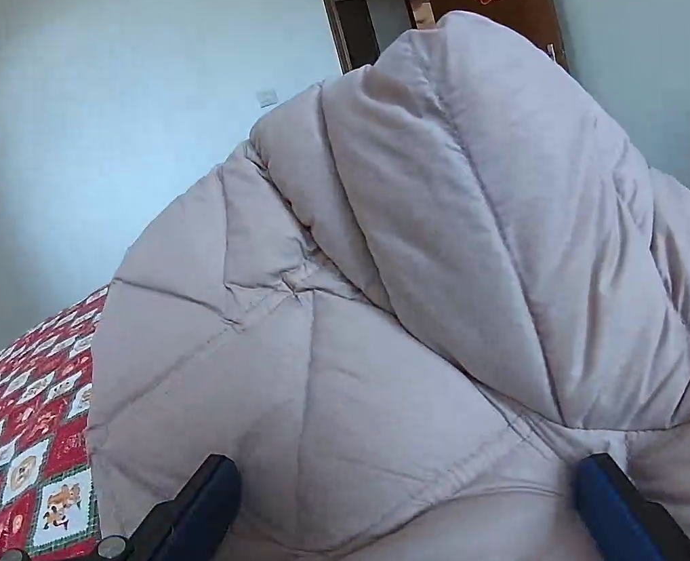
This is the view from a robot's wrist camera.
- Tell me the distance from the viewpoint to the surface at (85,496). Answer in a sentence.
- The surface at (85,496) is at a depth of 0.25 m.
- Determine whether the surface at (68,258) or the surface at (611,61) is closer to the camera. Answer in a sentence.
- Of the surface at (68,258) and the surface at (611,61), the one in front from the camera's view is the surface at (611,61).
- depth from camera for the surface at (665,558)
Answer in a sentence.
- The depth of the surface at (665,558) is 0.05 m.
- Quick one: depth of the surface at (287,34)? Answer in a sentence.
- The depth of the surface at (287,34) is 1.97 m.
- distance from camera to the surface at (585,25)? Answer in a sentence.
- From the look of it, the surface at (585,25) is 1.49 m from the camera.
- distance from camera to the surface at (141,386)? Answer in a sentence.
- From the viewpoint of this photo, the surface at (141,386) is 0.12 m away.
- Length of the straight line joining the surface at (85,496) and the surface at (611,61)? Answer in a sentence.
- The direct distance between the surface at (85,496) and the surface at (611,61) works out to 2.22 m.
